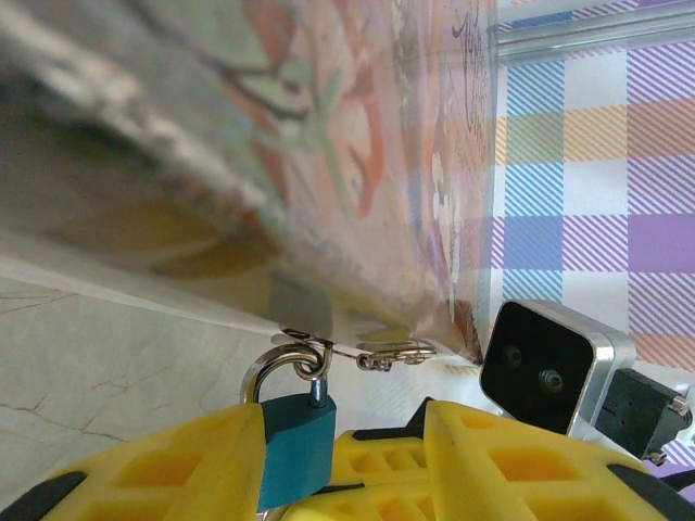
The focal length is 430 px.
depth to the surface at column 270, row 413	96 millimeters
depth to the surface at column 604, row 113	670 millimeters
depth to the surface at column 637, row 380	131 millimeters
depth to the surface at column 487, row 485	59 millimeters
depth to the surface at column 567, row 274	659 millimeters
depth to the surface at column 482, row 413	82 millimeters
